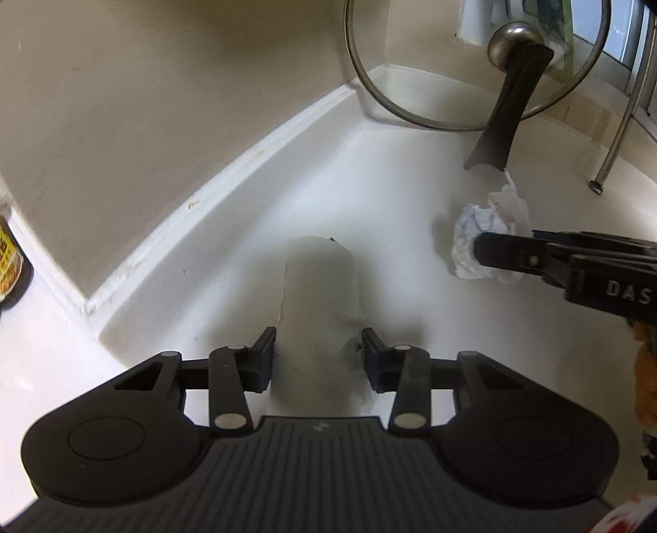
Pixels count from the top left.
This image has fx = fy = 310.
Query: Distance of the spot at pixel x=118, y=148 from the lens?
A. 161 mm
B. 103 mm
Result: B
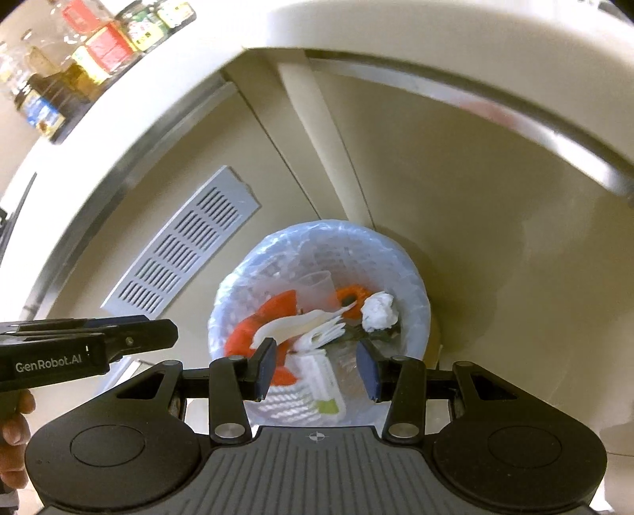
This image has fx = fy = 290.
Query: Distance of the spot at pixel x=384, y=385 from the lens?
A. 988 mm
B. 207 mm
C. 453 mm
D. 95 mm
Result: D
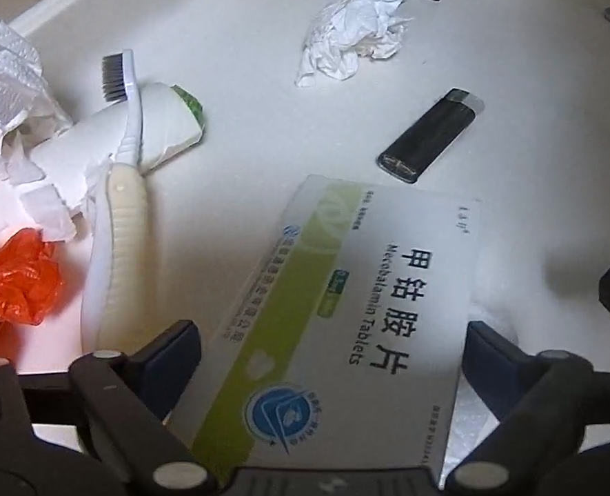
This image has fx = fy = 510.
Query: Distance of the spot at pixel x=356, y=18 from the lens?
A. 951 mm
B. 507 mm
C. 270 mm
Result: C
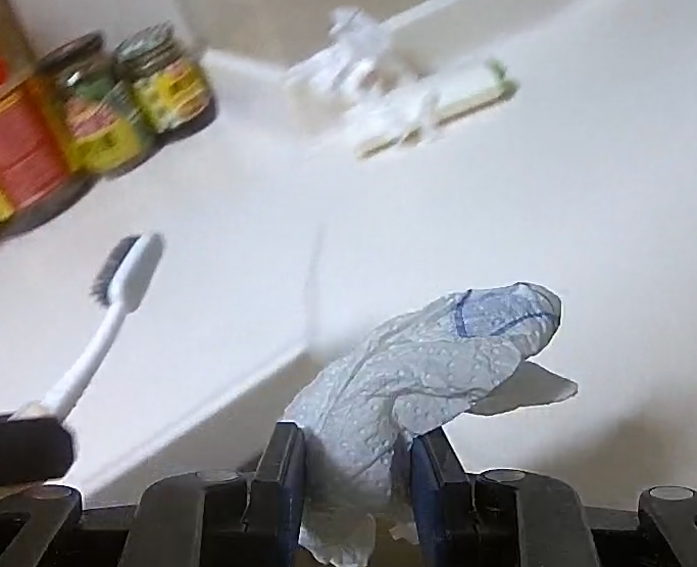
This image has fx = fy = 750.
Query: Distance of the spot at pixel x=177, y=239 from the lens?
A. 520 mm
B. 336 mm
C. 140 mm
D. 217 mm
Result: A
